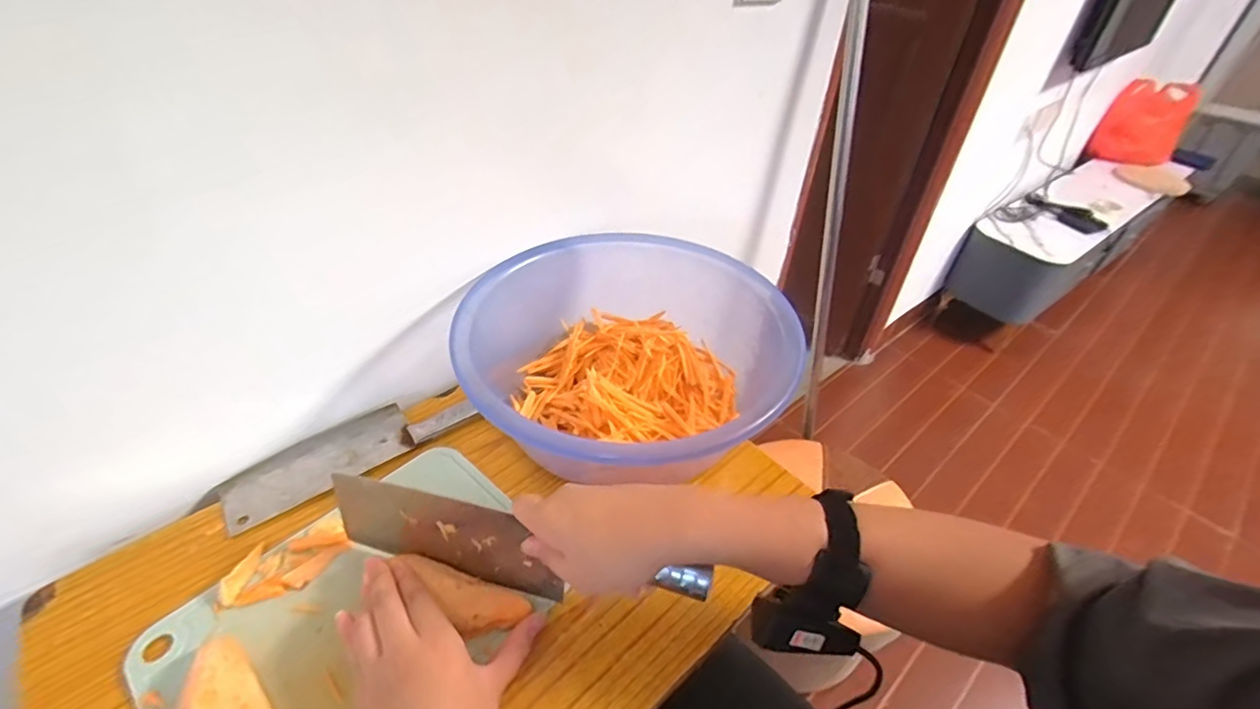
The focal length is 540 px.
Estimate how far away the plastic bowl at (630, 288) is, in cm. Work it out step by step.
Edges: (450, 358), (808, 358)
Physical size ≈ 39.8 cm
Apparent size = 808 - 450 = 358 px
Depth = focal length × physical size / apparent size = 540 × 39.8 / 358 = 60.0 cm
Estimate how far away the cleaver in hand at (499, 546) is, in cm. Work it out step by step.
Edges: (337, 498), (706, 599)
Physical size ≈ 30.9 cm
Apparent size = √((706 - 337)² + (599 - 498)²) = 383 px
Depth = focal length × physical size / apparent size = 540 × 30.9 / 383 = 43.6 cm
